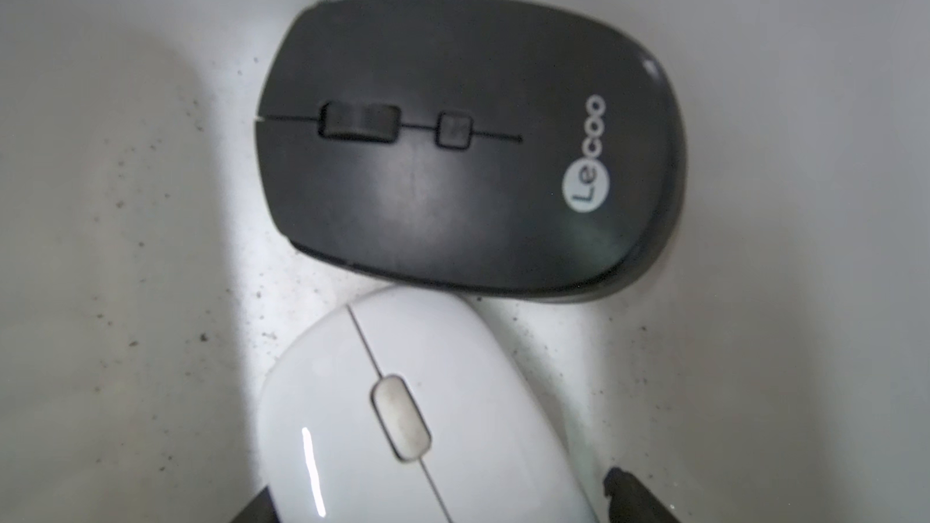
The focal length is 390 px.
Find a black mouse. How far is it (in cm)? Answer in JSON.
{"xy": [471, 129], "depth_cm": 7.6}
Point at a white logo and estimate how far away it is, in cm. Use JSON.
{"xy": [584, 178], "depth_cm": 7.8}
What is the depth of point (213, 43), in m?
0.098
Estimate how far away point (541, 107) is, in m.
0.077
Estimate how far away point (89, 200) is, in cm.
9.7
